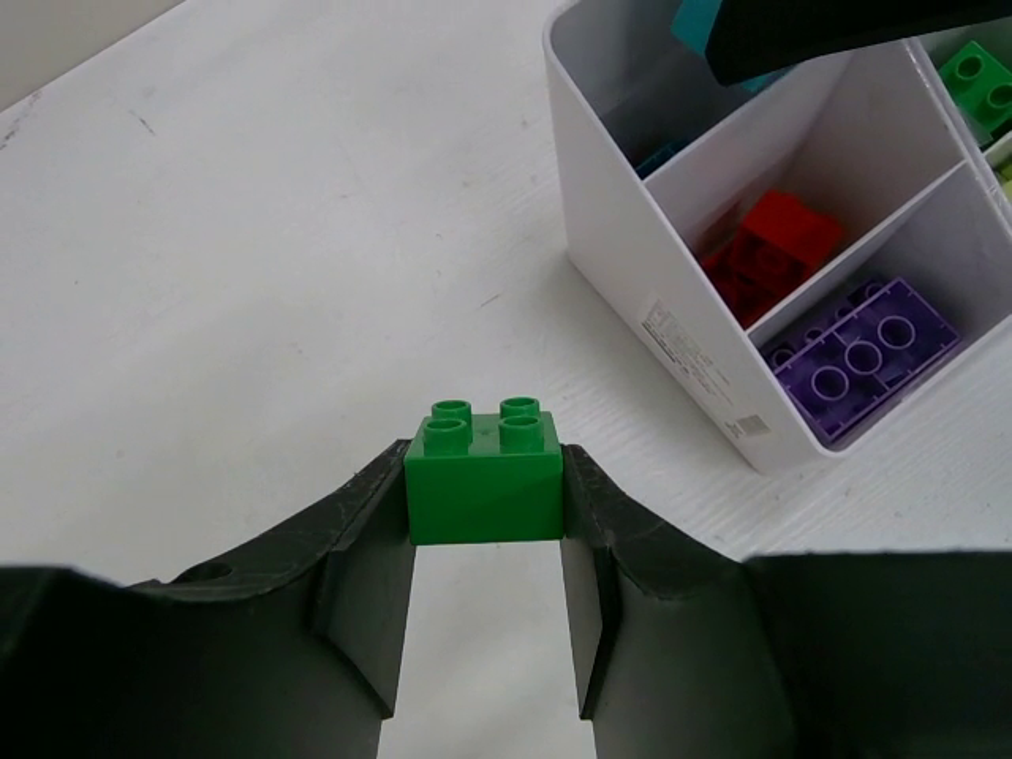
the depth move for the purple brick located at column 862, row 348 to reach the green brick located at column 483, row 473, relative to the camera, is closer
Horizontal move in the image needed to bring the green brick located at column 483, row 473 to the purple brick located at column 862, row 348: right.
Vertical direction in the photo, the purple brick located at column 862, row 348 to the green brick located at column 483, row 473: down.
